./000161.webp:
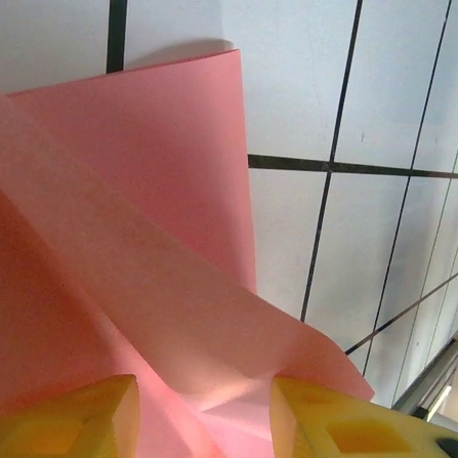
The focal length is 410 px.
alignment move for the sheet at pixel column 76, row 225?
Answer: 1.0 inches left; 1.6 inches up
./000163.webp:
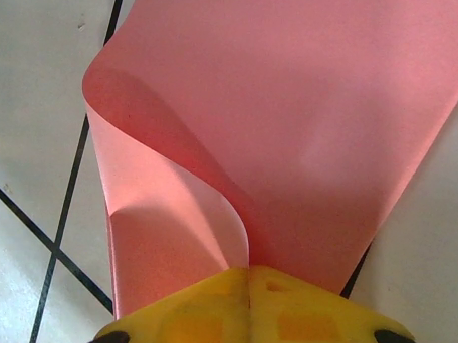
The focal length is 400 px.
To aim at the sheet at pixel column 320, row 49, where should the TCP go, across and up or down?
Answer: 0.6 inches right; 2.0 inches up
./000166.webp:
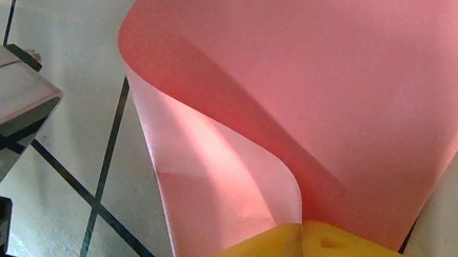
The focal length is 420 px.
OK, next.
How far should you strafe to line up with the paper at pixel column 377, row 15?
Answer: 0.6 inches right
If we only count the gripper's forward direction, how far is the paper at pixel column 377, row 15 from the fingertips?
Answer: about 0.7 inches
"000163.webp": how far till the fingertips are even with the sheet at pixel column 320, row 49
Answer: about 0.8 inches
